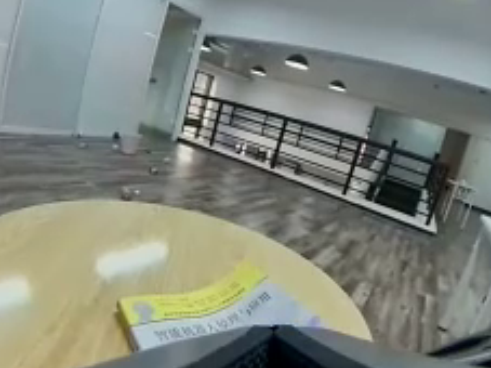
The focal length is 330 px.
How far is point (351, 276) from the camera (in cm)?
234.3
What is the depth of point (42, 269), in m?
0.36
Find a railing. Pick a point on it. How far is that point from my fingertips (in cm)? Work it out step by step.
Where the fingertips would meet: at (292, 325), depth ≈ 11.0 cm
Railing: at (366, 169), depth ≈ 504.6 cm
Forward = object depth - fingertip depth = 504.6 - 11.0 = 493.6 cm
Right of the fingertips ≈ 151.7 cm
Down from the fingertips ≈ -13.0 cm
Total distance = √(forward² + right² + down²) = √(493.6² + 151.7² + (-13.0)²) = 516.5 cm
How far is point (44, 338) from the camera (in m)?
0.26
